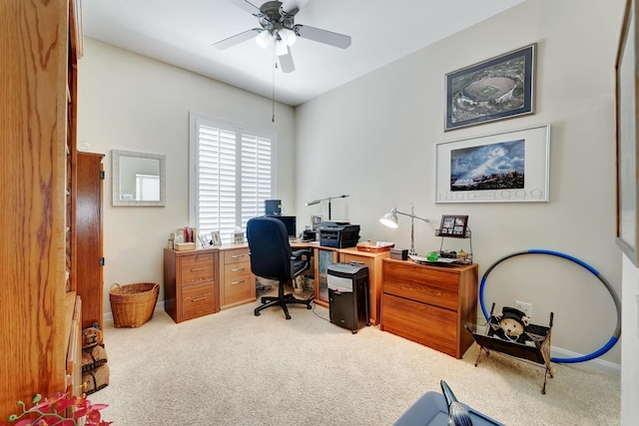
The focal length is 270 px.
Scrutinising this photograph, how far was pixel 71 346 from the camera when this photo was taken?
1.04m

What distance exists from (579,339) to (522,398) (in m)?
0.79

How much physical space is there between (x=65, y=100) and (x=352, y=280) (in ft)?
7.87

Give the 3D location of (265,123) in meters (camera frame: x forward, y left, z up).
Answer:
(4.19, 0.85, 1.41)

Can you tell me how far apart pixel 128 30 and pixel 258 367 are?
3.34 meters

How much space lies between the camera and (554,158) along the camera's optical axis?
6.93ft

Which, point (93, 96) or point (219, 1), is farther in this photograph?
point (93, 96)

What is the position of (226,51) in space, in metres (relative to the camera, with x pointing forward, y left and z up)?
(2.97, 1.04, 1.79)

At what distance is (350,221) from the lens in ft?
12.1

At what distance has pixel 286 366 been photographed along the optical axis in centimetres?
208

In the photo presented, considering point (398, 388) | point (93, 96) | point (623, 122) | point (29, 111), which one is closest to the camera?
point (29, 111)

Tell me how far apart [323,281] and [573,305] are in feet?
7.62

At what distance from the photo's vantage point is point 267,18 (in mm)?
2199

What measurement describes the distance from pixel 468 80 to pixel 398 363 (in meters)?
2.62

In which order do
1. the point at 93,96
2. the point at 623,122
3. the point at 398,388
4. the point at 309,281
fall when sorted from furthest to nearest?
the point at 309,281, the point at 93,96, the point at 398,388, the point at 623,122

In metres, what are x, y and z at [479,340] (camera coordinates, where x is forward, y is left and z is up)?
(2.01, -1.21, -0.96)

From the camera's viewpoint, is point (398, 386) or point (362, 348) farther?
point (362, 348)

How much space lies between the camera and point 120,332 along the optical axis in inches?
103

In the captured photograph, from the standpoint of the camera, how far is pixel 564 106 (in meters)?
2.07

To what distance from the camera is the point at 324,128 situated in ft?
13.3

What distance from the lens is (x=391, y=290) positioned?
2605mm

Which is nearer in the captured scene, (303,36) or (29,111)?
(29,111)

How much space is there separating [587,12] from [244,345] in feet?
12.4
